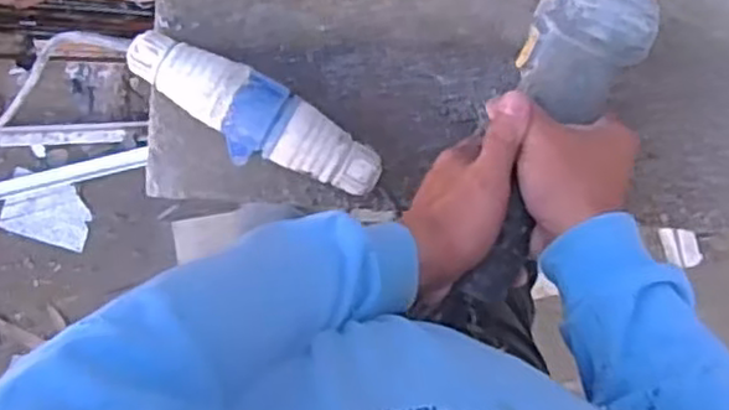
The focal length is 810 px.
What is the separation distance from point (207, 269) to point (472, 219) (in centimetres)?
18.9

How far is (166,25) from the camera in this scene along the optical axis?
59.6cm

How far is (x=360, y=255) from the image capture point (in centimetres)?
43.9

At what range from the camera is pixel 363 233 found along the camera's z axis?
0.451 metres

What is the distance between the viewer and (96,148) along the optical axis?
1.308 meters

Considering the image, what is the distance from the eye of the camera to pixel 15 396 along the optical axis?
271mm

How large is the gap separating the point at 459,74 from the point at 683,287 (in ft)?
0.734

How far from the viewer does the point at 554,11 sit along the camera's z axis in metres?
0.534

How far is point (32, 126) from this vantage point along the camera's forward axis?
1.278 meters

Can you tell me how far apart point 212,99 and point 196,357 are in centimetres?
26.6

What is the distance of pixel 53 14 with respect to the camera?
1.252 m

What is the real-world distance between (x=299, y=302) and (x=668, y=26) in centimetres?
39.8

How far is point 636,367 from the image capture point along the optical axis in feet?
1.505

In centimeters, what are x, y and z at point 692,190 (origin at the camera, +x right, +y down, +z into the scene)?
(24.1, -1.5, 65.2)

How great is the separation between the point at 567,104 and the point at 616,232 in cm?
9.5

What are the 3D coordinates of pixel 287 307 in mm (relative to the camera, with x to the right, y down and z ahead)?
(-40, 48, 396)

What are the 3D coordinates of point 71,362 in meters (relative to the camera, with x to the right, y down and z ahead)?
(-0.107, 0.057, 0.288)

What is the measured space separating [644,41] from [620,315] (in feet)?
0.584
